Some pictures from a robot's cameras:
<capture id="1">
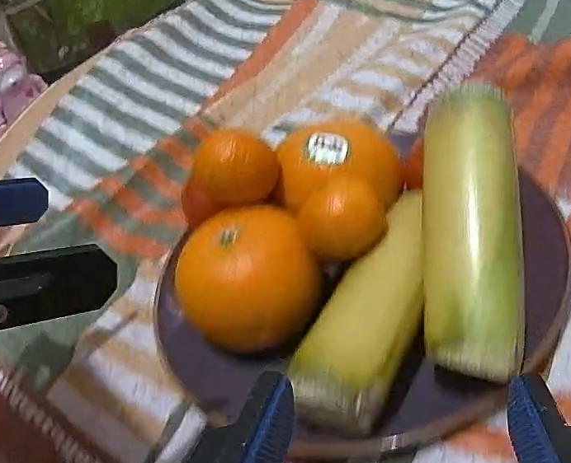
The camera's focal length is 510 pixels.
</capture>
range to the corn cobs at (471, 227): 16.4cm.
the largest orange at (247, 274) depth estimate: 19.5cm.
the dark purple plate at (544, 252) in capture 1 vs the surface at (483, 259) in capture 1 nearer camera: The surface at (483, 259) in capture 1.
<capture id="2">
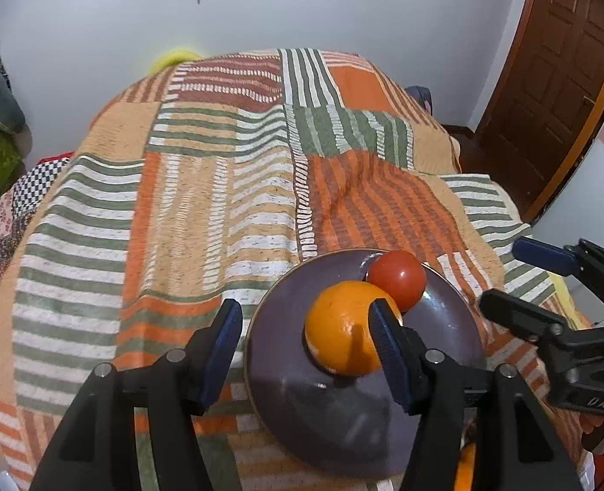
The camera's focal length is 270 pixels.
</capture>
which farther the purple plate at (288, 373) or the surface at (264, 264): The surface at (264, 264).
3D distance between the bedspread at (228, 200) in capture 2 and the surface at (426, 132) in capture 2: 36.8cm.
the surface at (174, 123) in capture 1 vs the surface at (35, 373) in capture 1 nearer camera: The surface at (35, 373) in capture 1.
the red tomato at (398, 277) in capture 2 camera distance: 18.8cm.
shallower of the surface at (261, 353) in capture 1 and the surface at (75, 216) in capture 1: The surface at (261, 353) in capture 1.
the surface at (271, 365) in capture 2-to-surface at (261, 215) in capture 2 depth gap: 6.8cm.
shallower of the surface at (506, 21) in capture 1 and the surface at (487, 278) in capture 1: The surface at (487, 278) in capture 1.
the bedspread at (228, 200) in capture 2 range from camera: 27.7cm.
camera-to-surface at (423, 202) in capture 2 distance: 29.4cm.
